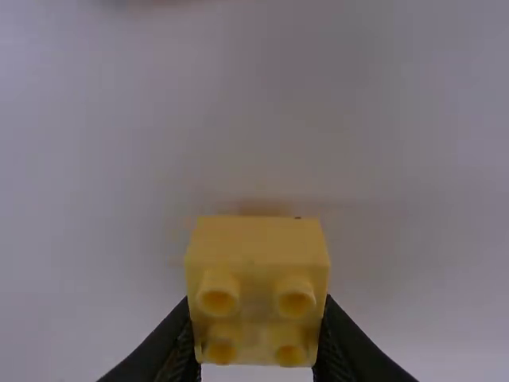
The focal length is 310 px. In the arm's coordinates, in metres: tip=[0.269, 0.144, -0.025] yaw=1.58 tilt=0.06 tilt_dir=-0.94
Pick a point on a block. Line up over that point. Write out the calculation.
Block: at (257, 270)
Going straight down, the gripper lands at: (257, 309)
Error right in the image ≈ 0.000 m
Error up in the image ≈ 0.028 m
Image right, in the arm's axes = (cos(yaw), sin(yaw)) = (cos(1.58), sin(1.58)) = (-0.009, 1.000)
Image up, in the arm's axes = (-sin(yaw), cos(yaw)) = (-1.000, -0.009)
Move = error right · image right + error up · image up = 0.000 · (-0.009, 1.000) + 0.028 · (-1.000, -0.009) = (-0.028, 0.000) m
New position = tip + move = (0.269, 0.144) + (-0.028, 0.000) = (0.241, 0.144) m
Length of the move = √((-0.028)² + 0.000²) = 0.028 m
Already lined up (within 0.02 m)? 0.028 ≥ 0.02, so no
